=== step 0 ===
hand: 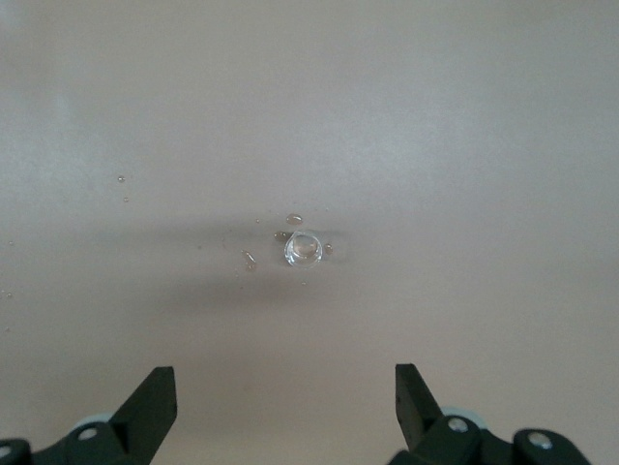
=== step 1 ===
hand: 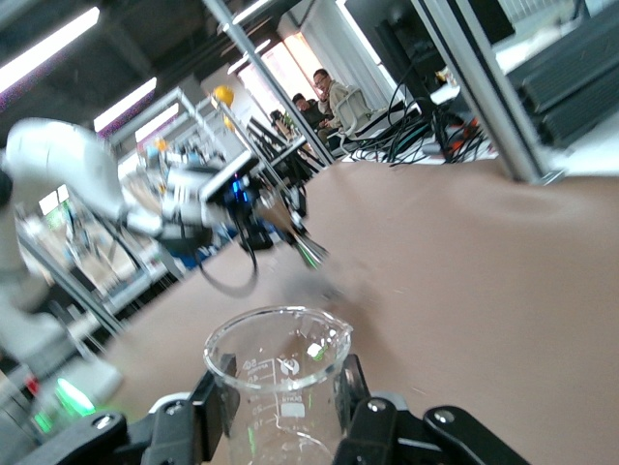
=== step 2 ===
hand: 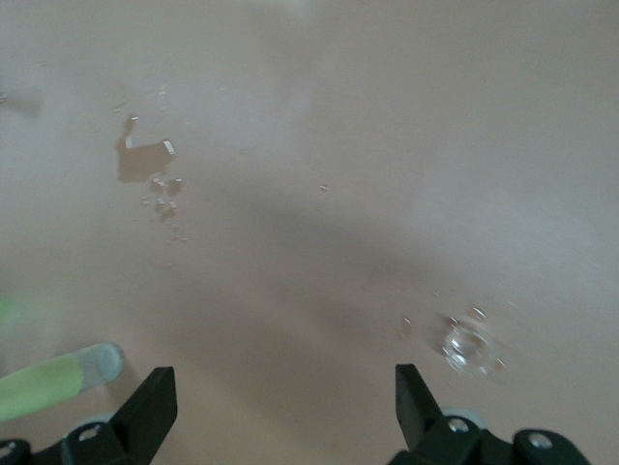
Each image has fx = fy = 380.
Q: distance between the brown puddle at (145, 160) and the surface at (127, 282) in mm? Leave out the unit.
227

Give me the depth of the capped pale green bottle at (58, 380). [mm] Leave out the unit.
577

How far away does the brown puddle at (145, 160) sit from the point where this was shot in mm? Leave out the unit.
675

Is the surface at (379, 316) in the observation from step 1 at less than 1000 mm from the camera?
Yes.

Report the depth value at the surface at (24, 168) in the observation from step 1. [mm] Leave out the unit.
611

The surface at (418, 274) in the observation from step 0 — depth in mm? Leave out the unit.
570

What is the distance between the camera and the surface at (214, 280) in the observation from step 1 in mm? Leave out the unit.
1224

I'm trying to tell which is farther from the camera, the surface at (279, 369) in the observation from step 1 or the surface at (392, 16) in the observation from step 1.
surface at (392, 16) in the observation from step 1

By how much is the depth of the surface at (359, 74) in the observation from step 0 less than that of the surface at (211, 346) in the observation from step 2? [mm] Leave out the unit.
91

